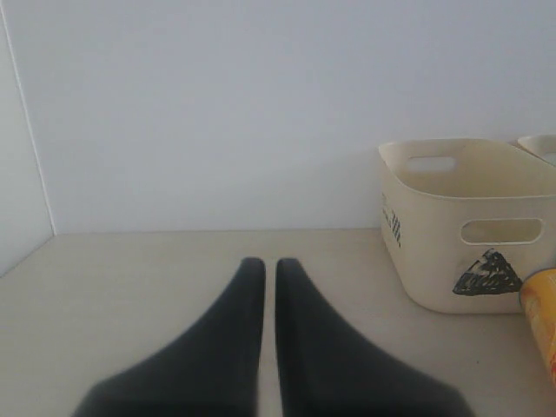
I'd like the distance from the camera to the spot at pixel column 504, row 327. Use cm.

35

farther from camera: the spot at pixel column 54, row 306 than the spot at pixel column 23, row 200?

No.

i need the depth for the spot at pixel column 107, row 167
Use cm.

53

